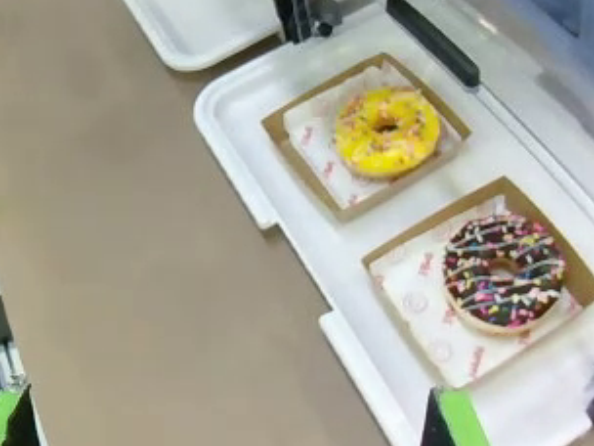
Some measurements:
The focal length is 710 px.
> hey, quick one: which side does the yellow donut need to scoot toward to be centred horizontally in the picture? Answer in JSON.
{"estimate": "left"}
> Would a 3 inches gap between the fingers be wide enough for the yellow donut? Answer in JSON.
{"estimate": false}
